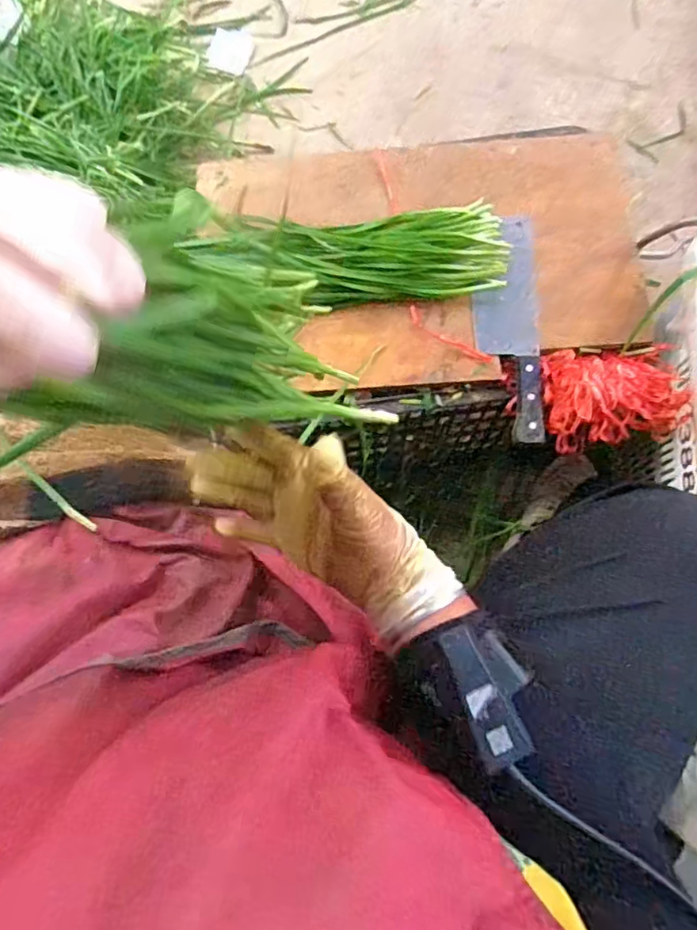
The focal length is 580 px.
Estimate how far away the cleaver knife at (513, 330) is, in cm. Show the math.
Opposite edges: (504, 219), (517, 444)
Actual size across the line of sight ≈ 25.1 cm
Size in the image = √((517 - 504)² + (444 - 219)²) = 225 px
Distance from the camera = focal length · actual size / size in the image = 580 · 25.1 / 225 = 64.7 cm
